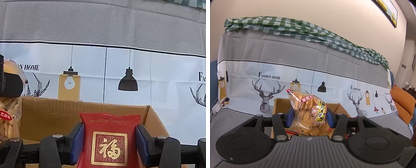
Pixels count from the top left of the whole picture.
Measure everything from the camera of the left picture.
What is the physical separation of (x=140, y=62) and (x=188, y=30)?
209 millimetres

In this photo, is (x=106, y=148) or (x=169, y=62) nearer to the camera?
(x=106, y=148)

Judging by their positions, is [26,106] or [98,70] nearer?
[26,106]

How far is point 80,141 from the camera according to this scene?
0.115 m

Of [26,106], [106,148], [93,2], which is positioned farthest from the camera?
[93,2]

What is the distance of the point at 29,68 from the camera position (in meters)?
0.541

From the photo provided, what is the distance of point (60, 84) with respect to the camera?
553 mm

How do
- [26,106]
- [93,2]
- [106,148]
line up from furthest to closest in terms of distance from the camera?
[93,2] → [26,106] → [106,148]

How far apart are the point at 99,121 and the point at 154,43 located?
0.499 metres

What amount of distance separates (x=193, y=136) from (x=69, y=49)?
43.6 centimetres

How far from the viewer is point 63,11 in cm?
54.3

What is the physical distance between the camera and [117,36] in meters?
0.564

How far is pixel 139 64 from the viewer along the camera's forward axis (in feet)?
1.874

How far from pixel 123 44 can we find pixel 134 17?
0.092m

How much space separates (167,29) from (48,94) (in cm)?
41.8

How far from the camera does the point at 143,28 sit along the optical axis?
0.575 meters

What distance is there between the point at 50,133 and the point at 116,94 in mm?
242

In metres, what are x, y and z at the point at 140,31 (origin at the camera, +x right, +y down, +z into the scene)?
(0.113, -0.158, 0.573)

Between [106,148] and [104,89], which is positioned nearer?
[106,148]

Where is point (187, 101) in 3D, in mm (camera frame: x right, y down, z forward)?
(259, 53, 563)

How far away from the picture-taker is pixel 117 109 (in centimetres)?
37.1

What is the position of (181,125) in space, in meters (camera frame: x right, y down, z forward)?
(0.228, 0.121, 0.529)

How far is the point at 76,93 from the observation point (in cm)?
55.6
